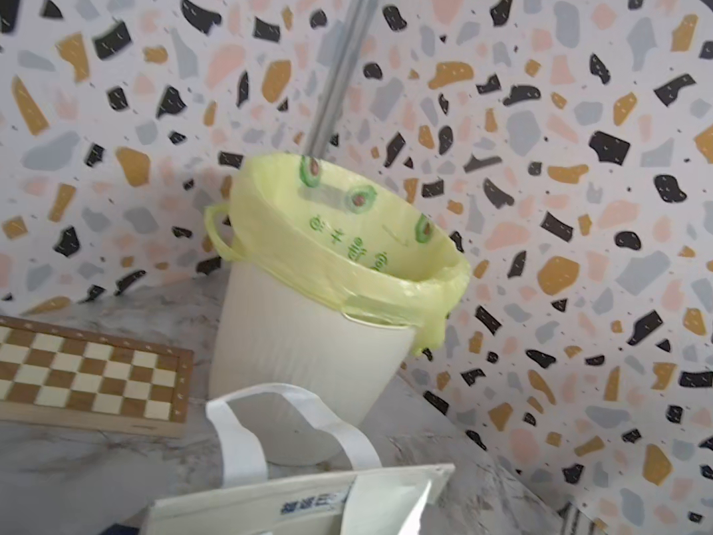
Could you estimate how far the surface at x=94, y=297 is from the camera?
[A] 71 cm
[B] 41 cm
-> A
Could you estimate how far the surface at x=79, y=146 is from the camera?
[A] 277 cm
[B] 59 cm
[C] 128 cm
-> B
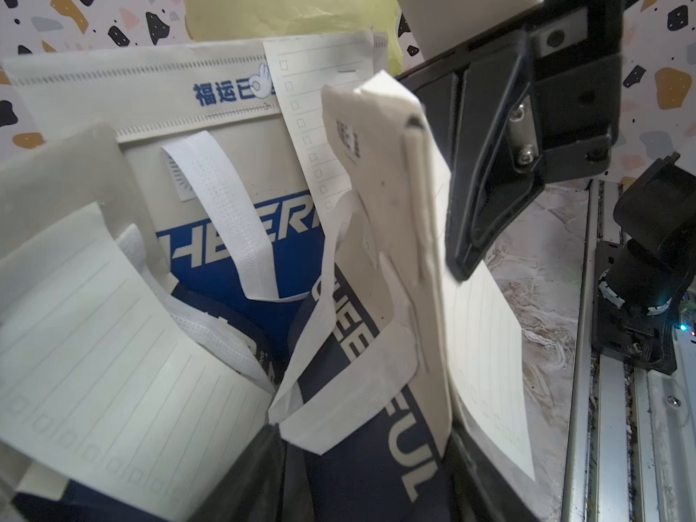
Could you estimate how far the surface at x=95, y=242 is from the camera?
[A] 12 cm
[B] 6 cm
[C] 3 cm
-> A
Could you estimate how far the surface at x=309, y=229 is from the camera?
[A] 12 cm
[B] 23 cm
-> B
